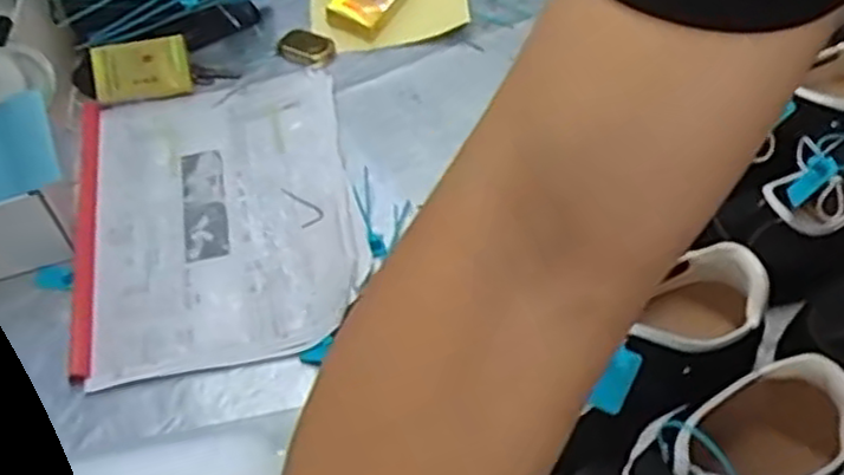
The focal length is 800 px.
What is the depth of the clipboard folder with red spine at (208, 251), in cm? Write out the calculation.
Edge pixels: (225, 89), (225, 367)
Real span ~ 24.2 cm
Span in the image = 367 - 89 = 278 px
Depth = focal length * real span / span in the image = 800 * 24.2 / 278 = 69.6 cm
